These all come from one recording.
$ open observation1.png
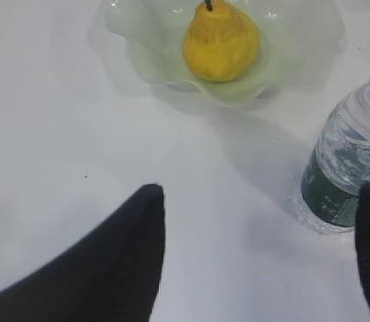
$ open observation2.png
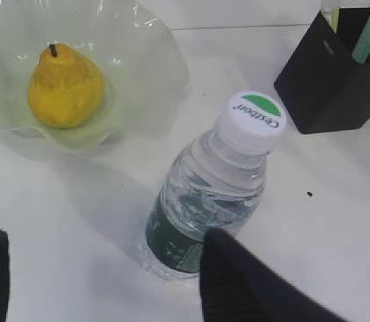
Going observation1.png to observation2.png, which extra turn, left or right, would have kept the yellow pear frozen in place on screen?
left
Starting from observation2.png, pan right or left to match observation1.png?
left
